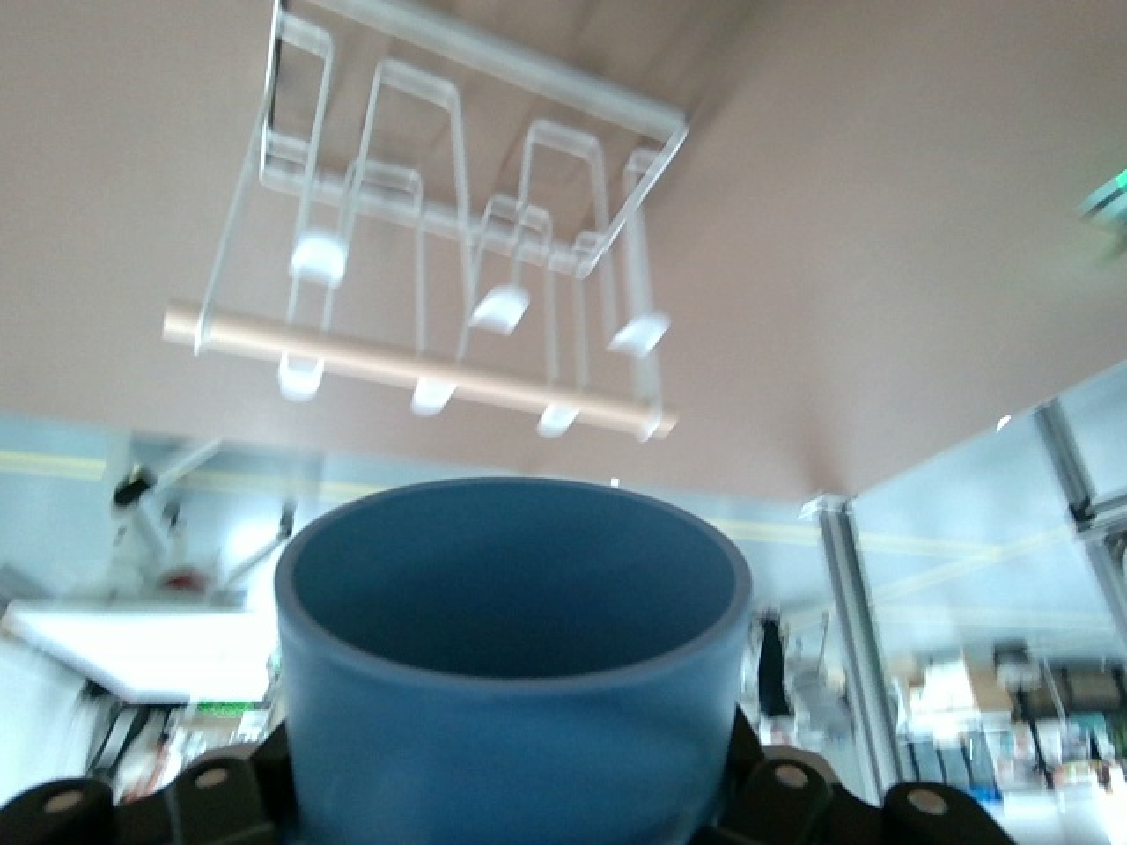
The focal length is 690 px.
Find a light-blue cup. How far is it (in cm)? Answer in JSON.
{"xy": [513, 653], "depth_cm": 14.8}
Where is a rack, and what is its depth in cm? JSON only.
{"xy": [449, 212], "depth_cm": 45.7}
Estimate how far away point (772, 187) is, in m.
0.452
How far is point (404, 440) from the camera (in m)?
0.776
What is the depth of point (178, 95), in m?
0.376
